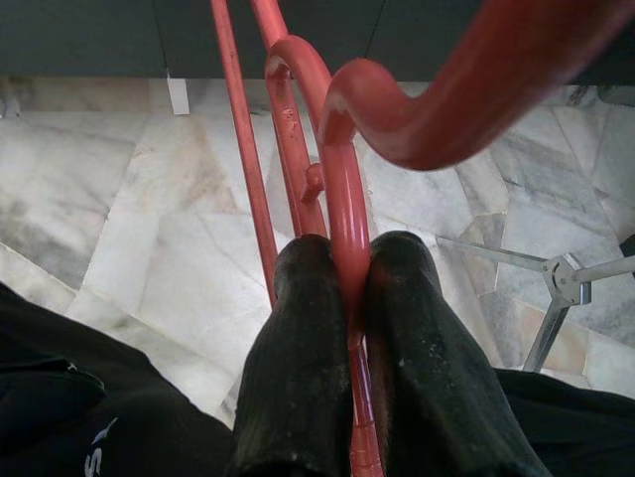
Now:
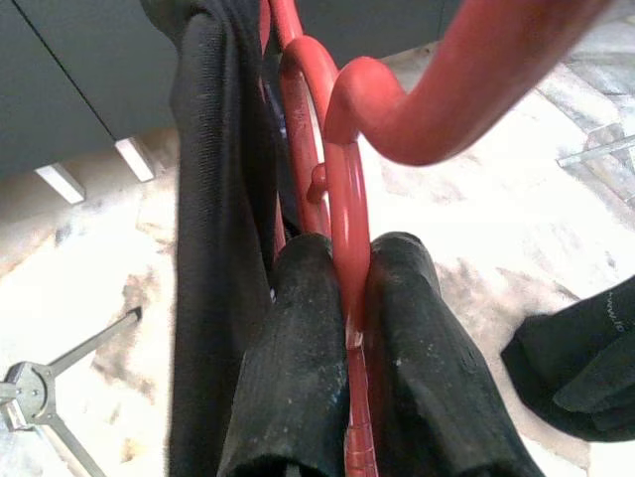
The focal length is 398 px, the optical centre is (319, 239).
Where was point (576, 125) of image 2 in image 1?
[468, 204]
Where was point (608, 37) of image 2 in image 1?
[530, 121]
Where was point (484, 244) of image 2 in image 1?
hidden
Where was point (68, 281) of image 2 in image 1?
out of view
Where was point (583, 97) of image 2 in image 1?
[486, 177]
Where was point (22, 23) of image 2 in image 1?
out of view
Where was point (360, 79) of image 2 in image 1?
moved
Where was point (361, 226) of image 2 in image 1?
moved
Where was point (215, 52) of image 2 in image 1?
moved
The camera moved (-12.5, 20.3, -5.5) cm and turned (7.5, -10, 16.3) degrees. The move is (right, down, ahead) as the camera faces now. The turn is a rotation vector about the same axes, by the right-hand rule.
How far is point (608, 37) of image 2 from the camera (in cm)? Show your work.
Match in image 1: (530, 121)
Lens distortion: small
Without the rotation = (530, 121) rotated by (-7.5, 10, -16.3) degrees = (577, 99)
Shift in y = 99 − 37 = 62 px
Pixels from centre = 99 − 239 = -140 px
Depth = (focal length × move down − pixels from centre × move ahead) ÷ shift = (398 × 20.3 − (-140) × (-5.5)) ÷ 62 = (8079.4 − 770) ÷ 62 = 7309.4 ÷ 62 = 117.9 cm
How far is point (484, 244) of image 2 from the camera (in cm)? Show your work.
Match in image 1: hidden, so can't triangulate
Estimated depth ≈ 86.2 cm
